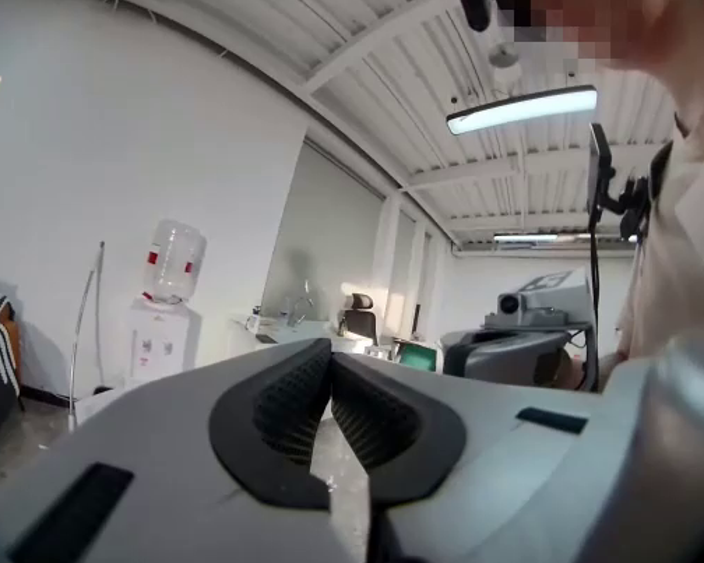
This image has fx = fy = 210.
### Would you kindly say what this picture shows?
It shows a wide-angle view over a gripper's black jaws into a white room with a water dispenser, a desk area and a person at the right edge.

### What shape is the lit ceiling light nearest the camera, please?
Long and rectangular

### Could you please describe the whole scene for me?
The view looks past a pale grey gripper with black, textured jaws into a bright room with white walls and a white beamed ceiling. A water dispenser with a clear bottle on top stands against the wall on the left, with a counter and a black office chair farther back. On the right, part of a person in light clothing is visible beside another device with a camera mounted on it.

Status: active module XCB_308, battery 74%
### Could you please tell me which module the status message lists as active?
The active module is XCB_308.

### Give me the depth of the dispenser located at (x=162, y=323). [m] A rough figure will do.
About 0.8 metres.

